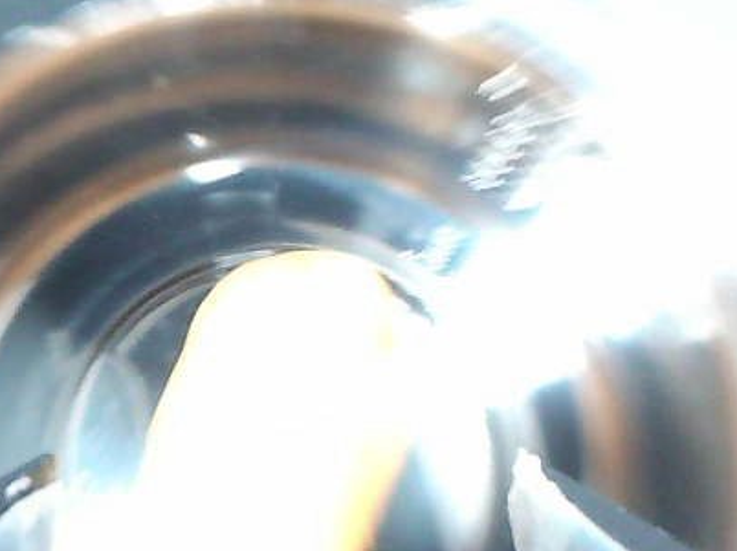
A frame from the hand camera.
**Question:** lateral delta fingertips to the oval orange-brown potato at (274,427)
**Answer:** left by 0.3 cm

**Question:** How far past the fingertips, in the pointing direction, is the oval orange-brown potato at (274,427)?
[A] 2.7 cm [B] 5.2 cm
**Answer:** [B]

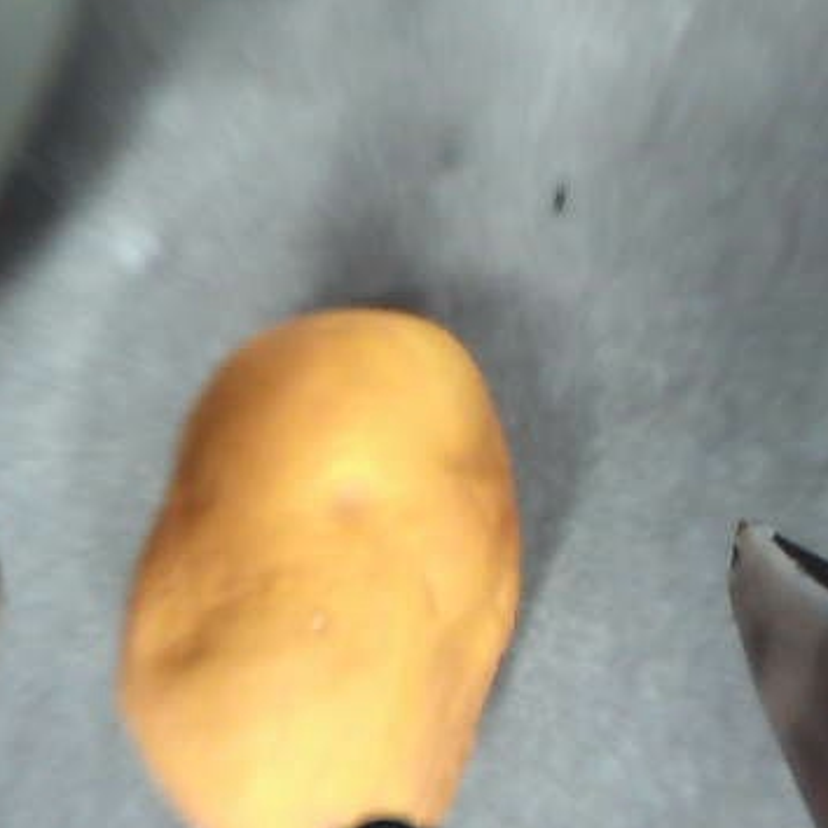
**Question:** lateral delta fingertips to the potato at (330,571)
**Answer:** left by 0.5 cm

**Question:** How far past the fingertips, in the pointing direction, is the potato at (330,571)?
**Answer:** 0.7 cm

